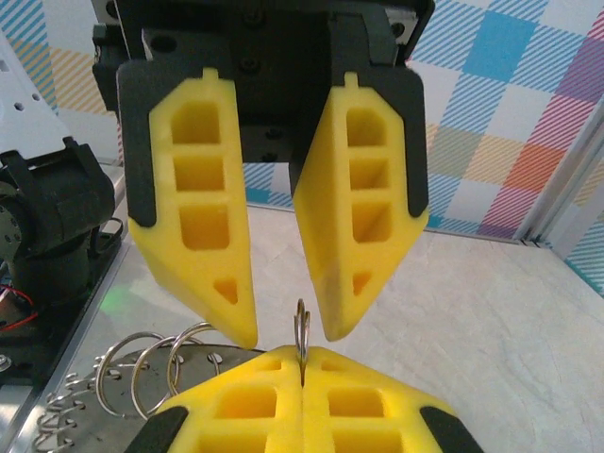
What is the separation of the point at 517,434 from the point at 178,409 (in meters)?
0.39

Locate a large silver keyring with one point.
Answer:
(300, 326)

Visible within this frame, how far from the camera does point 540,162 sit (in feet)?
2.26

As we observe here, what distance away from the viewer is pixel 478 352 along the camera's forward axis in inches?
16.56

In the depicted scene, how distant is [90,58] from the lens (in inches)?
20.76

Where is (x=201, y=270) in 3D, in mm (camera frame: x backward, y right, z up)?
(-81, -21, -9)

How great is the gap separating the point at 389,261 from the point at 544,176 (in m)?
0.77

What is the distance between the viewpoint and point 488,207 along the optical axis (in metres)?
0.73

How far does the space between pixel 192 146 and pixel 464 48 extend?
614 millimetres

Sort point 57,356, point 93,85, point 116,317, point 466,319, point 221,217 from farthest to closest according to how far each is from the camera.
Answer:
point 93,85 → point 466,319 → point 116,317 → point 57,356 → point 221,217

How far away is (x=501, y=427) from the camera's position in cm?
34.3

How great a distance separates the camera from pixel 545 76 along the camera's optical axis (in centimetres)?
59.9

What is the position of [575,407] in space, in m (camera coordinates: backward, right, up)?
(-0.384, 0.290, -0.187)

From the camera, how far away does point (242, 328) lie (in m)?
0.08

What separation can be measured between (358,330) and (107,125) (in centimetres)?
49.1

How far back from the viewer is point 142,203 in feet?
0.26

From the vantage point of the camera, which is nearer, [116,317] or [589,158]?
[116,317]

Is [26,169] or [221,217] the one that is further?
[26,169]
